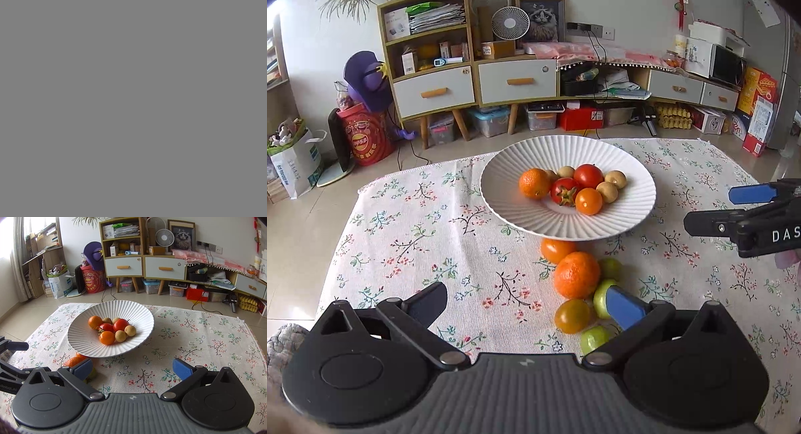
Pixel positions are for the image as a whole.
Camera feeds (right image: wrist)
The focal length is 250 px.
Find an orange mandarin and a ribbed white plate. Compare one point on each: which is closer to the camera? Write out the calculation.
Orange mandarin: at (575, 274), depth ≈ 19.9 cm
Ribbed white plate: at (567, 227), depth ≈ 24.9 cm
Compare the depths: 19.9 < 24.9
Closer to the camera: orange mandarin
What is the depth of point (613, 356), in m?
0.06
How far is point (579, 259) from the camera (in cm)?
20.6
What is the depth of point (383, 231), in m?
0.29
